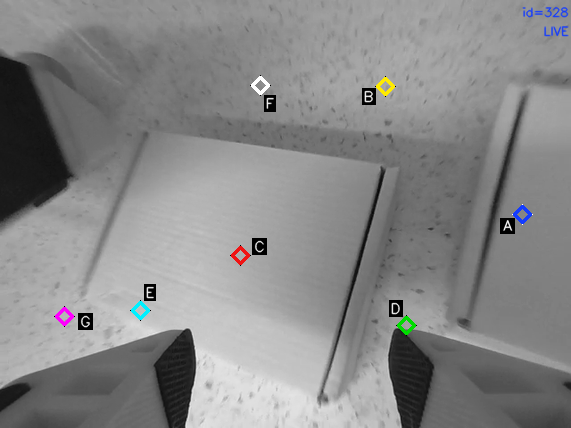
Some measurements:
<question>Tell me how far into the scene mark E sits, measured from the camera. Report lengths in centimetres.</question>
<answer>~17.6 cm.</answer>
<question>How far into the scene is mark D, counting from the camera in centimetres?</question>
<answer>~17.0 cm.</answer>
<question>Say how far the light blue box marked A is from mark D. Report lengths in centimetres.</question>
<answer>~7.4 cm.</answer>
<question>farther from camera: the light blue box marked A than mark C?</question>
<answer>No.</answer>
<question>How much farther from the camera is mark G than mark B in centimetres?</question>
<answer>~3.6 cm.</answer>
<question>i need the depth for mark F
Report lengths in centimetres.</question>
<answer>~24.1 cm.</answer>
